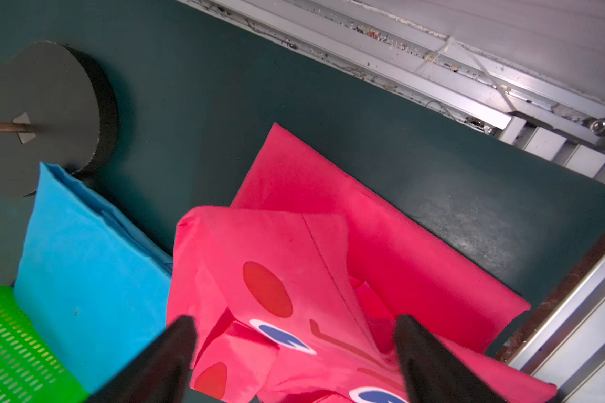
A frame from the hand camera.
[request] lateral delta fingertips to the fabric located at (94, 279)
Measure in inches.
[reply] Left 8.5 in
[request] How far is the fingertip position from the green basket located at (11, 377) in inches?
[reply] 14.8 in
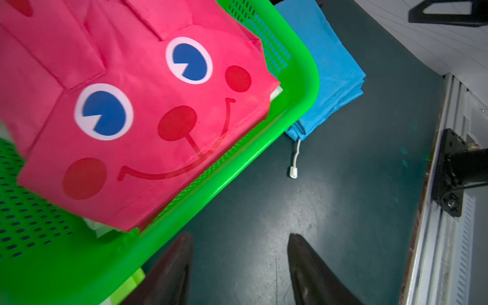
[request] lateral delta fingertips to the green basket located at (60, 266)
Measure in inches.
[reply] Left 5.8 in
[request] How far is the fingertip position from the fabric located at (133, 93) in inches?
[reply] 6.0 in
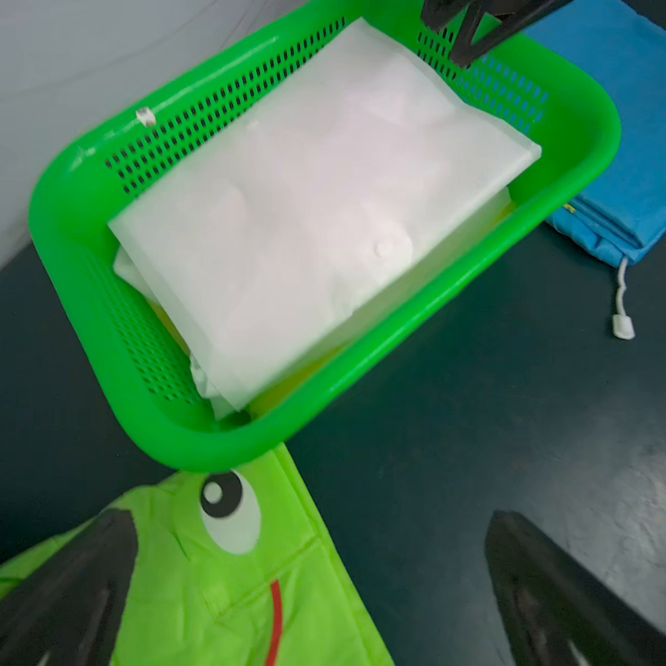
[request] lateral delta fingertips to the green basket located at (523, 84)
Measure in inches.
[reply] Right 6.2 in
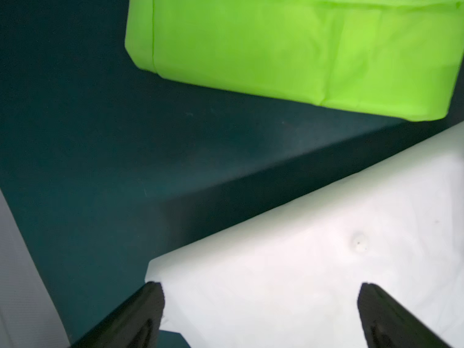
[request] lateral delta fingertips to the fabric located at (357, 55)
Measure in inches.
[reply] Right 2.5 in
